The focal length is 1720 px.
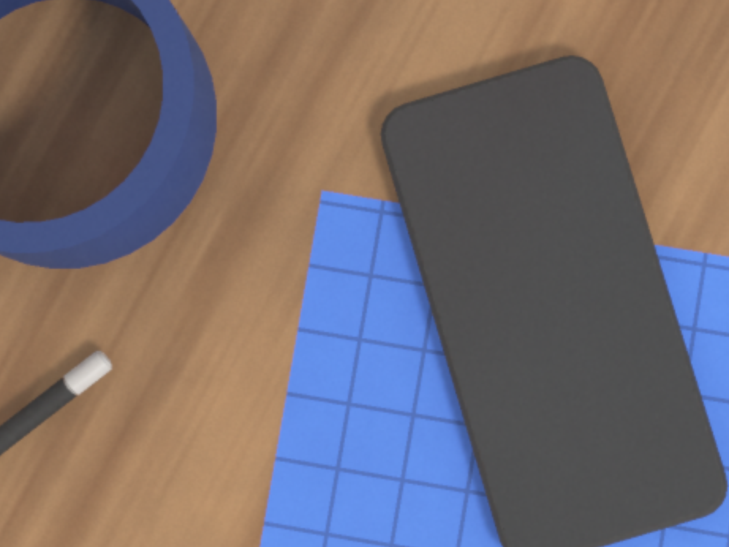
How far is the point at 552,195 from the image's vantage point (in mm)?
510

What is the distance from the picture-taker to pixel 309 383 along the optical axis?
1.695 feet

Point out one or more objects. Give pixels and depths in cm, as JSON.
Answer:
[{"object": "phone", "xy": [552, 312], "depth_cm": 50.7}]

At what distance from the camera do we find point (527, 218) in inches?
20.06

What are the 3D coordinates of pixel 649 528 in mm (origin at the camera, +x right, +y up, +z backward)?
(83, -74, -500)

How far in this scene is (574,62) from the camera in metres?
0.513

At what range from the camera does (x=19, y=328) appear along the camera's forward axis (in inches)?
20.58

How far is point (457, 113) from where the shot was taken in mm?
513

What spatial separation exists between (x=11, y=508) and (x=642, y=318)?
197 millimetres

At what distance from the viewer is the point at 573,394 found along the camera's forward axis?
50.4cm

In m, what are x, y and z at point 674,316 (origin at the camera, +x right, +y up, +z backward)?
(0.091, -0.013, -0.505)

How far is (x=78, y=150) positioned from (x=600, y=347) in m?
0.169

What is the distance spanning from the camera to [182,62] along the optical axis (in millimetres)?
479
